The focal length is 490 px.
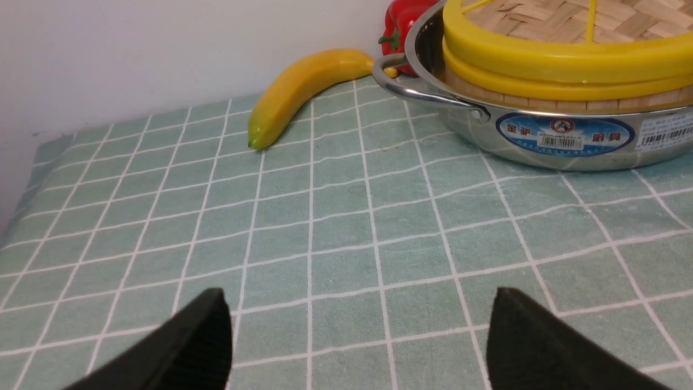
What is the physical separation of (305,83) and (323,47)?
0.07 meters

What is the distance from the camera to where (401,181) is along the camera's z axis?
380 millimetres

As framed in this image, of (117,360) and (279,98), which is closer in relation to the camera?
(117,360)

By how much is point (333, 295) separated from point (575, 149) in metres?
0.18

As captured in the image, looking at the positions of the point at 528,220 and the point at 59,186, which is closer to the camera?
the point at 528,220

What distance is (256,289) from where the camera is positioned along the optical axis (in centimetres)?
32.4

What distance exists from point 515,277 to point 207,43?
399 mm

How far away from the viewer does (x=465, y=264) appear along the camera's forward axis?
0.30 m

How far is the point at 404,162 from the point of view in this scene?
398mm

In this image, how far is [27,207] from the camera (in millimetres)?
464

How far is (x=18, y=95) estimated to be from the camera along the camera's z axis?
54.4 cm

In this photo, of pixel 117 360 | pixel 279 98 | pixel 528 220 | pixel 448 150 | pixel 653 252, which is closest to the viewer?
pixel 117 360

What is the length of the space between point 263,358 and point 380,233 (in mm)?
114

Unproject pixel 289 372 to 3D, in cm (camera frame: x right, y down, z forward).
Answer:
(-3.1, 9.8, 27.1)

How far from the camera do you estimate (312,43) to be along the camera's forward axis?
1.756 feet

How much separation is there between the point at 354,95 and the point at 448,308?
0.28 meters

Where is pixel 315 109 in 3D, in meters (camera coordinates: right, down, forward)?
(-0.031, -0.086, 0.496)

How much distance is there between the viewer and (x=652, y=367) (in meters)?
0.23

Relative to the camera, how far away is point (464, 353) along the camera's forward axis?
0.26m

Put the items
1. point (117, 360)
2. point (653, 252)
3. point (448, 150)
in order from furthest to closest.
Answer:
point (448, 150) → point (653, 252) → point (117, 360)

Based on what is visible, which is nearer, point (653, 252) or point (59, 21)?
point (653, 252)

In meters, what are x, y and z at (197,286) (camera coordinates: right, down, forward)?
(-0.101, 0.062, 0.336)

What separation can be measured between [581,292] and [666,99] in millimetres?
122
